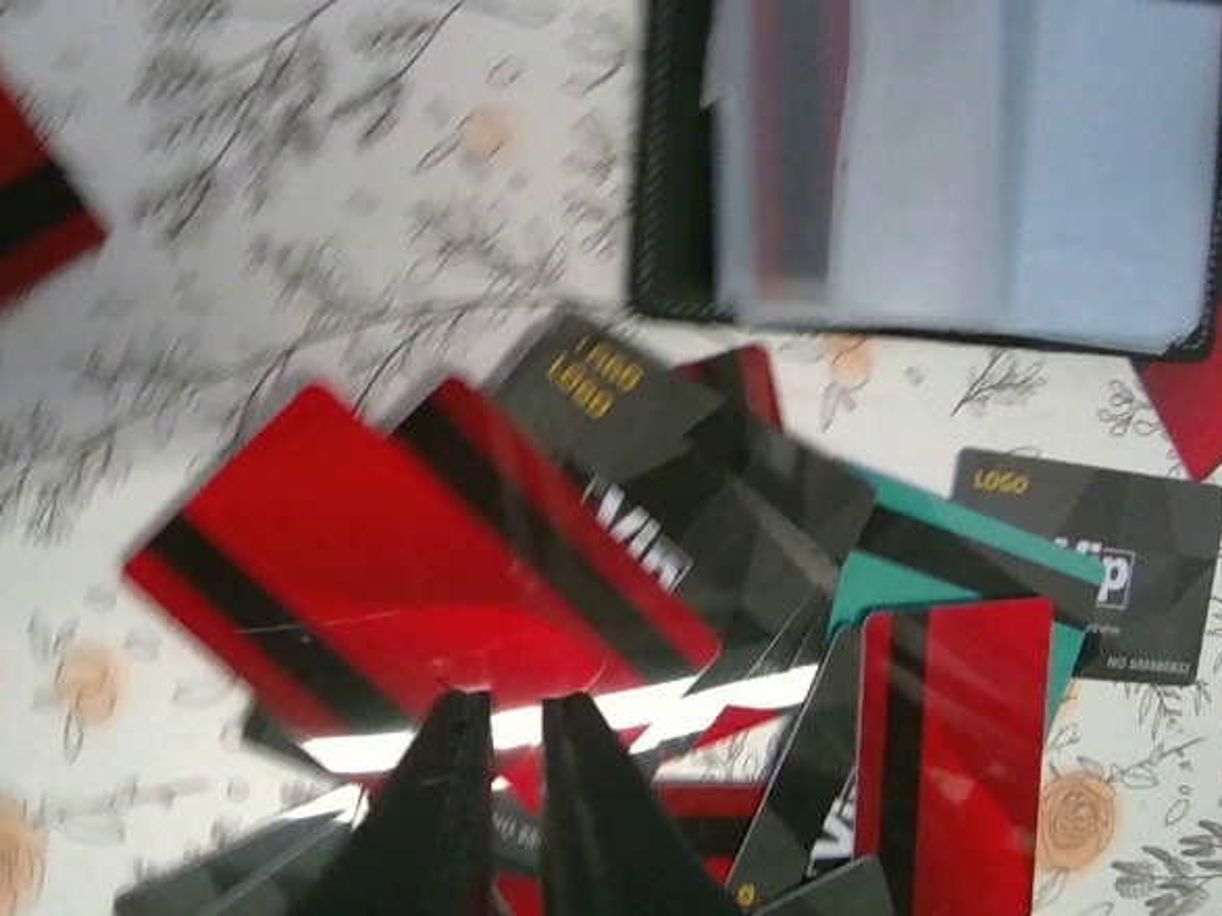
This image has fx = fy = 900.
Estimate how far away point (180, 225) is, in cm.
17.0
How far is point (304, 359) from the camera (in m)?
0.177
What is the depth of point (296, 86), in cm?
17.3
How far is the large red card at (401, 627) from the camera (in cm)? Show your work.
True size ≈ 7.2 cm
Opposite edges: (296, 733), (551, 478)
Apparent size = √((551 − 296)² + (733 − 478)²) = 361 px
Distance from the camera = focal length × true size / apparent size = 900 × 7.2 / 361 = 18.0 cm
